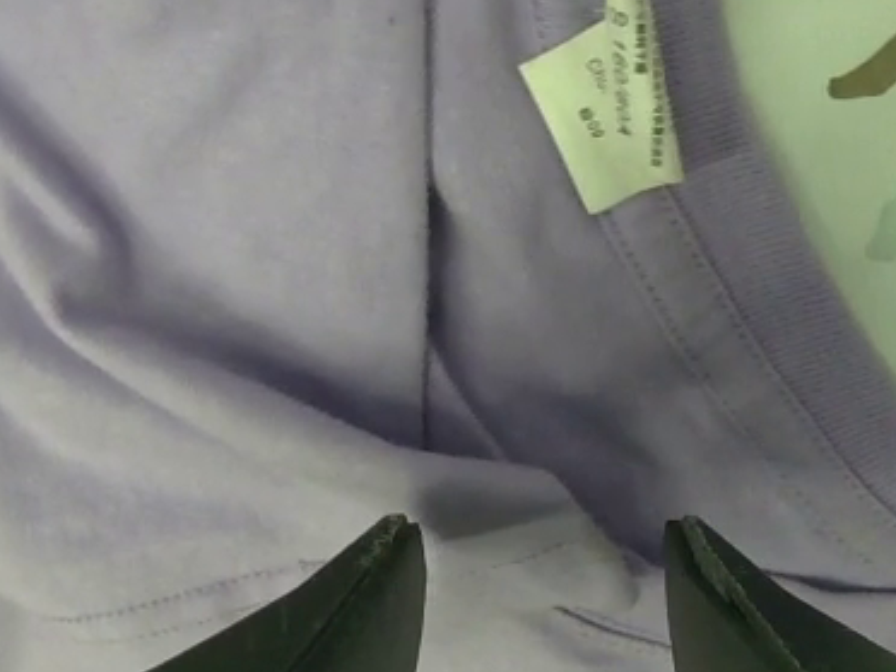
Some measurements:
For this frame, decide whether the end effector is aligned with the cloth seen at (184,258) to within 2 inches. Answer yes or no.
=> no
Give me the range from the camera to the cloth. Give it in inches.
=> 6.6 inches
